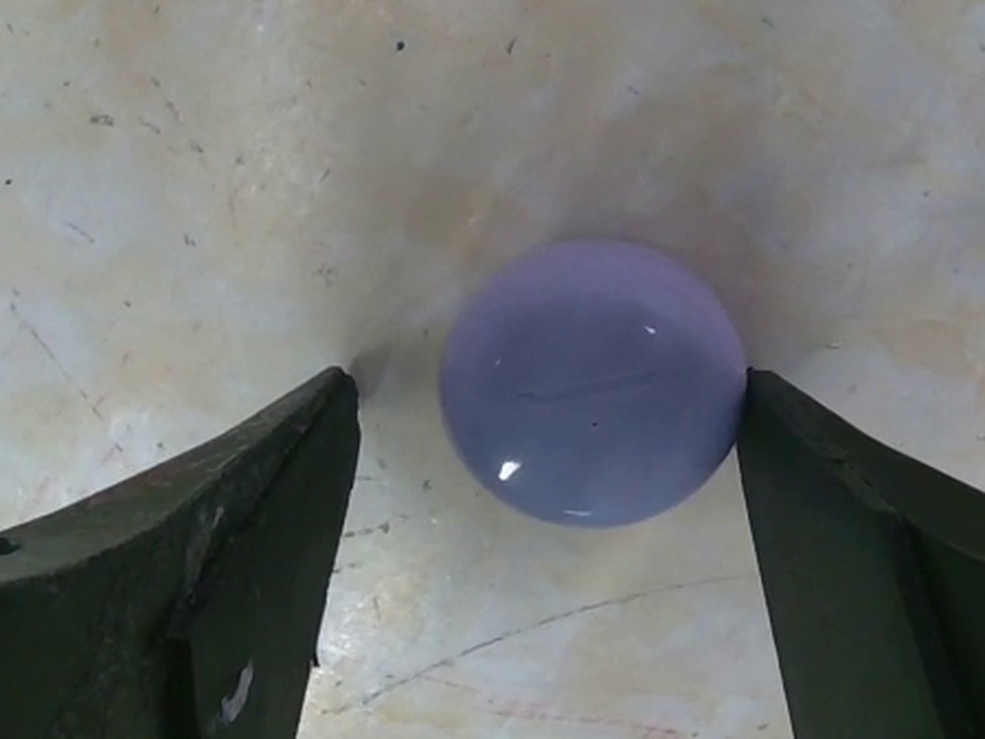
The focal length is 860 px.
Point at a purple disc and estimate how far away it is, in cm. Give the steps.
Location: (591, 382)
Edge pixels: (488, 490), (699, 279)
Size in pixels = sqrt((699 - 488)^2 + (490 - 279)^2) = 298 px
Real size ≈ 4.7 cm
Distance from the camera = focal length * real size / size in pixels = 860 * 4.7 / 298 = 13.6 cm
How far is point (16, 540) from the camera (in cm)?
7.8
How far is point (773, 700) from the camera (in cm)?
18.2
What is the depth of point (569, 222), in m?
0.141
